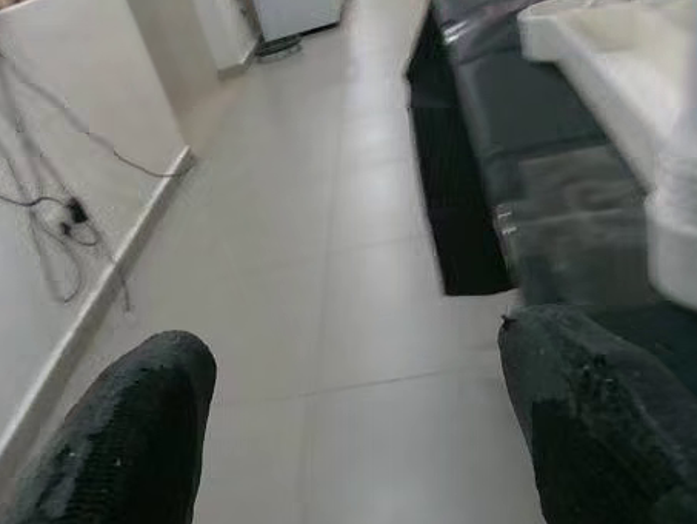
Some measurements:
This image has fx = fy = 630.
Query: Between the spot at pixel (23,159) and the spot at pixel (516,236), what's the distance? [cm] Round it. Leave out the unit.
Result: 137
Query: Is it the case that the spot at pixel (23,159) lies farther from the camera than the spot at pixel (68,472)? (Y/N)
Result: Y
Query: How far off is the spot at pixel (131,375) from the spot at pixel (646,436)? [cm] Round it. Leave out the unit.
Result: 6
Query: Which is nearest the camera out of the spot at pixel (531,165) and the spot at pixel (516,236)?
Result: spot at pixel (516,236)
Query: From this vantage point, how far off is the spot at pixel (646,436)? [cm] Round it. Leave out the unit.
Result: 6
Query: Checking: how far is the spot at pixel (131,375) from my camera right now? [cm] Round it. Leave out the unit.
Result: 8
